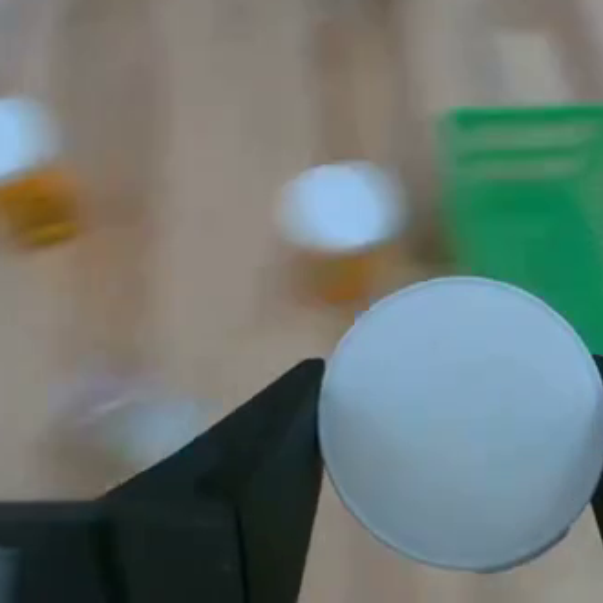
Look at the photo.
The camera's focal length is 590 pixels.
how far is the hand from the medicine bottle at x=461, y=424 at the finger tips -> roughly 24 mm
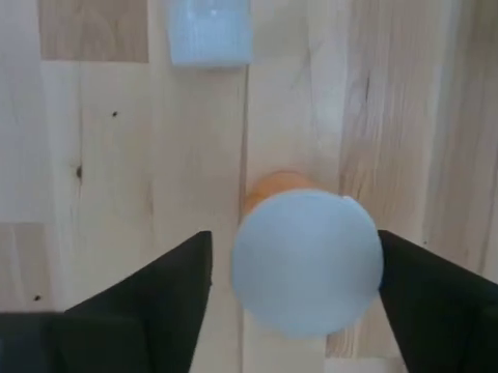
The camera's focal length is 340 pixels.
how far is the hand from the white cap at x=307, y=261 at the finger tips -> roughly 22 mm
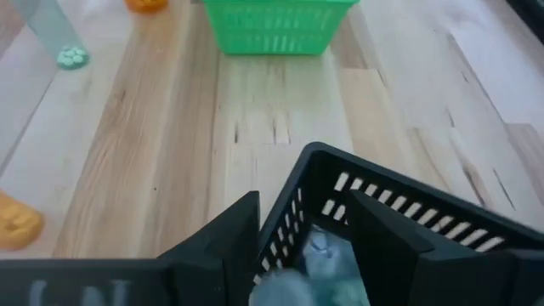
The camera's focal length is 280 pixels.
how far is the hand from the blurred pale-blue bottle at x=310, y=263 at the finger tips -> roughly 57 mm
